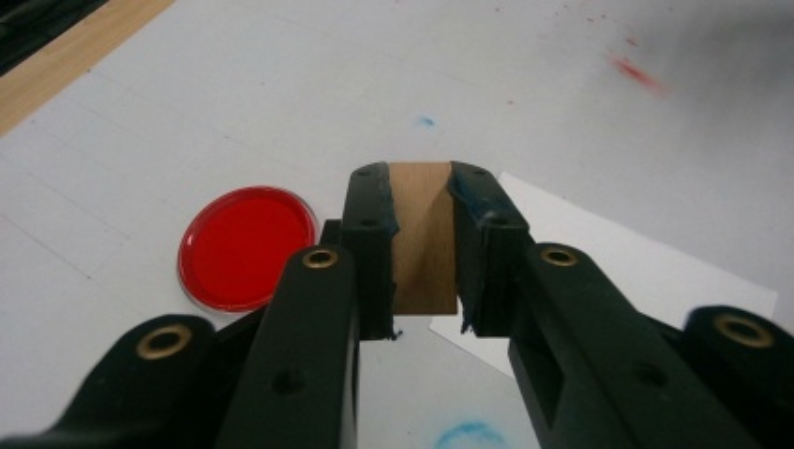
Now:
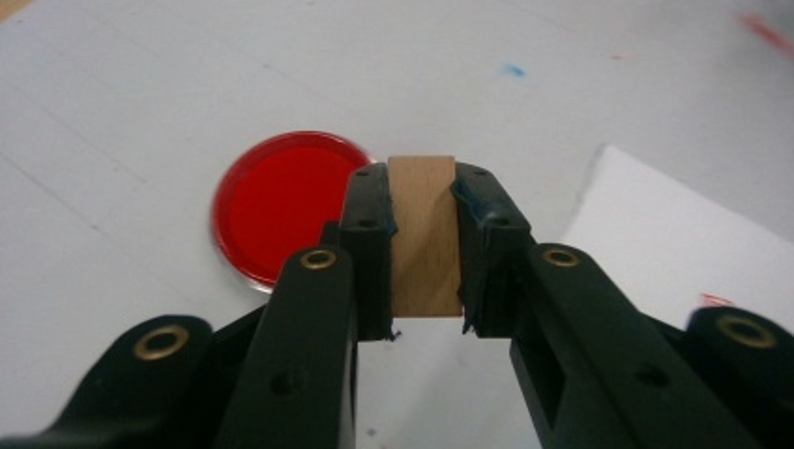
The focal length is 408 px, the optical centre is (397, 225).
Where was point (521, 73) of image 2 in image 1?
[432, 123]
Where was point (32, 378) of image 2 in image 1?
[38, 404]
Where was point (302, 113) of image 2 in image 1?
[254, 172]
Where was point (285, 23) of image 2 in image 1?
[241, 101]
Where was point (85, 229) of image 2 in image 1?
[81, 281]
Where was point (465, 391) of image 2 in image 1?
[385, 385]
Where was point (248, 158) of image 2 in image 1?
[207, 212]
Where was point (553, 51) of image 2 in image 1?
[458, 103]
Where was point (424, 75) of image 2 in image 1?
[353, 133]
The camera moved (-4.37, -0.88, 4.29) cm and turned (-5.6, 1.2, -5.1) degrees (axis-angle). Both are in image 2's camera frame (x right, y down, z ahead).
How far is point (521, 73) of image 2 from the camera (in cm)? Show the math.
Same point in image 1: (432, 123)
Lens distortion: small
Without the rotation = (432, 123) rotated by (5.6, -1.2, 5.1) degrees = (435, 83)
Shift in x = 435 - 521 = -86 px
Pixels from centre = 435 - 397 = 38 px
Depth = (focal length * move right - pixels from centre * move ahead) / shift = (408 * (-4.37) - 38 * 4.29) / (-86) = (-1782.96 - 163.02) / (-86) = -1945.98 / (-86) = 22.6 cm
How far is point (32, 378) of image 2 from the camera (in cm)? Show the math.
Same point in image 1: (38, 404)
Lens distortion: small
Without the rotation = (38, 404) rotated by (5.6, -1.2, 5.1) degrees = (22, 329)
Shift in y = 329 - 378 = -49 px
Pixels from centre = 329 - 225 = 104 px
Depth = (focal length * move down - pixels from centre * move ahead) / shift = (408 * (-0.88) - 104 * 4.29) / (-49) = (-359.04 - 446.16) / (-49) = -805.2 / (-49) = 16.4 cm
